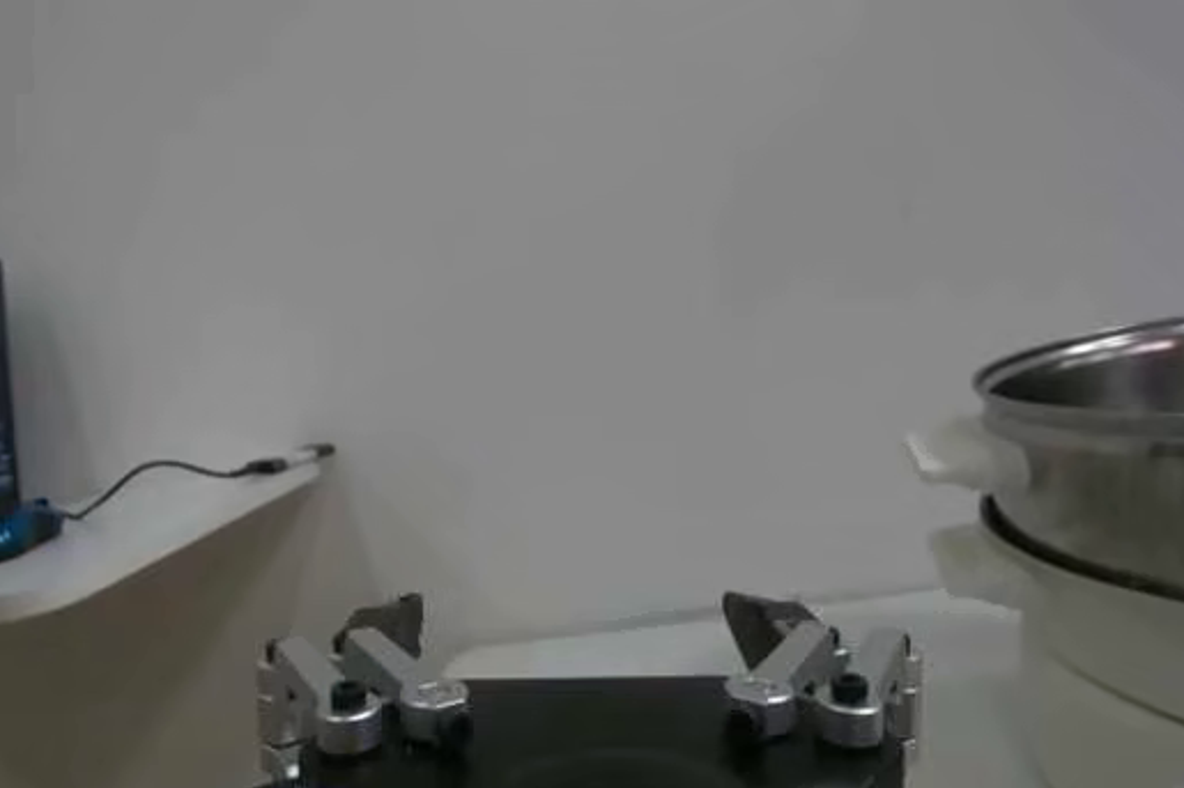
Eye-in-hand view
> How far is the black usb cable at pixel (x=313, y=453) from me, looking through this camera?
71.2 cm
